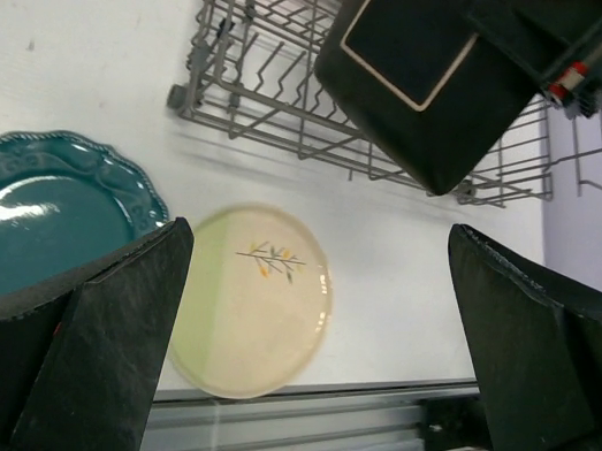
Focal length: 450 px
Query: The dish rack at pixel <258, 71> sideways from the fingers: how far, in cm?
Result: Around 10 centimetres left.
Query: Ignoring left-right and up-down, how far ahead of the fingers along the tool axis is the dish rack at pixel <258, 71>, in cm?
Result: 37 centimetres forward.
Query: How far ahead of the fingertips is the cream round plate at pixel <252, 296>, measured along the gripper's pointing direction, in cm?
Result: 14 centimetres or so.
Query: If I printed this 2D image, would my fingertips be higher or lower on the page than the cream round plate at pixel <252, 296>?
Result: In the 2D image, the fingertips appear higher than the cream round plate at pixel <252, 296>.
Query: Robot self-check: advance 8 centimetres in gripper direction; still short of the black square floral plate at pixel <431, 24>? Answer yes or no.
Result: Yes
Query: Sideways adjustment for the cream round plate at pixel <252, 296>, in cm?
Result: 9 centimetres left, more or less.
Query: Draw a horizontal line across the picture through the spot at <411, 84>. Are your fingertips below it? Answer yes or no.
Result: Yes.
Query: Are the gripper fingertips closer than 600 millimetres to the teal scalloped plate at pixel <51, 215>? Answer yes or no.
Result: Yes
